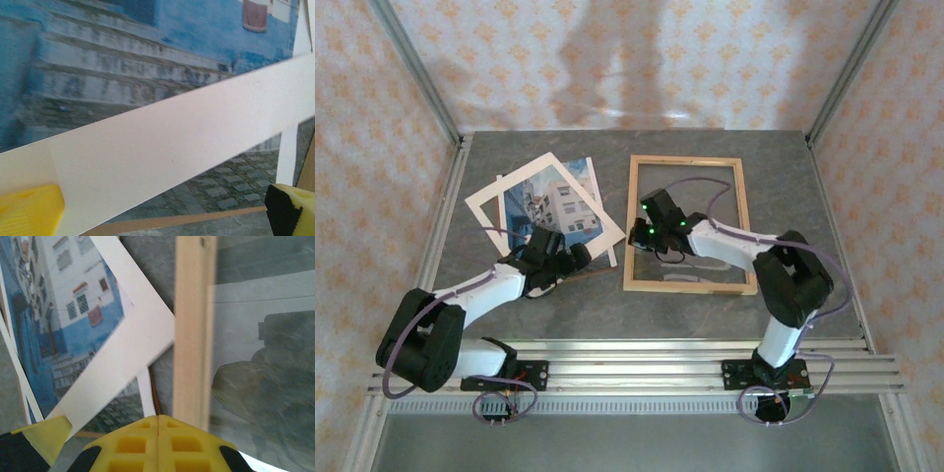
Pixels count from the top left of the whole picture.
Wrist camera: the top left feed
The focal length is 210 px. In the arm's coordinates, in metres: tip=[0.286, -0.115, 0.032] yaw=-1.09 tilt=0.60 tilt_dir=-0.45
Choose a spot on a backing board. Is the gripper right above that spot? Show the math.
Backing board: pixel (168, 221)
Going straight down, the gripper lands at: (148, 182)
Gap right in the image ≈ 0.013 m
Gap up in the image ≈ -0.028 m
Image right, in the arm's axes = (cos(yaw), sin(yaw)) = (cos(-1.09), sin(-1.09)) = (0.462, -0.887)
Image up, in the arm's axes = (-sin(yaw), cos(yaw)) = (0.887, 0.462)
Move = gap right × image right + gap up × image up = 0.013 × (0.462, -0.887) + (-0.028) × (0.887, 0.462) = (-0.019, -0.024) m
Target = tip + move = (0.286, -0.115) + (-0.019, -0.024) = (0.267, -0.139) m
Length of the move = √((-0.019)² + (-0.024)²) = 0.031 m
Lined up (within 0.02 m)? 0.031 ≥ 0.02, so no
